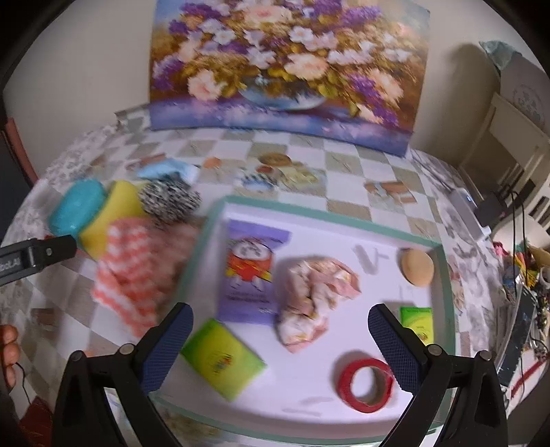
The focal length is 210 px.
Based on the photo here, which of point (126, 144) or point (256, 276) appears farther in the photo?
point (126, 144)

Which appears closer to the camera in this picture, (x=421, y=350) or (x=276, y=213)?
(x=421, y=350)

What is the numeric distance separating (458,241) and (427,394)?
1.144ft

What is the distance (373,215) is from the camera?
27.8cm

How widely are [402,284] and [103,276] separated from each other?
323 millimetres

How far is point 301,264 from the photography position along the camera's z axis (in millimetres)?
197

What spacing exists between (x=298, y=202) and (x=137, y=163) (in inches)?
12.56

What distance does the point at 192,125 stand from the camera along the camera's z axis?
1.252 feet

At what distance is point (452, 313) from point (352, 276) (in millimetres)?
138

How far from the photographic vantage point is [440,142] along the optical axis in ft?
1.30

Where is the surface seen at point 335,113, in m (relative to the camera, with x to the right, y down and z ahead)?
(0.110, -0.248, 0.344)

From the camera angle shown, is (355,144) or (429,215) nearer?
(429,215)

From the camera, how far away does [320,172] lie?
0.32 meters

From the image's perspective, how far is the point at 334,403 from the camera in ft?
0.49

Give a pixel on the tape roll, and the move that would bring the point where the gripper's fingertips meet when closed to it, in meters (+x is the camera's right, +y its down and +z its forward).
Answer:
(366, 383), offset (0.084, 0.101, 0.030)

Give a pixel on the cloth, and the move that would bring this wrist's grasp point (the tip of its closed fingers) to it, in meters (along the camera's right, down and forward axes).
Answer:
(134,272), offset (-0.150, -0.006, 0.050)

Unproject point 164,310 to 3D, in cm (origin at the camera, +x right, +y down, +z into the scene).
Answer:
(-11.7, 7.0, 18.7)

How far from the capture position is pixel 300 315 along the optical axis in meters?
0.17

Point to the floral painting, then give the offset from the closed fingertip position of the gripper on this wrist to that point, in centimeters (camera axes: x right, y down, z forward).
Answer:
(285, 62), offset (1.2, -37.0, 15.7)

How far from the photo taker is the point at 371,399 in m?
0.15

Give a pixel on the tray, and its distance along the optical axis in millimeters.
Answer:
(309,389), 157 millimeters
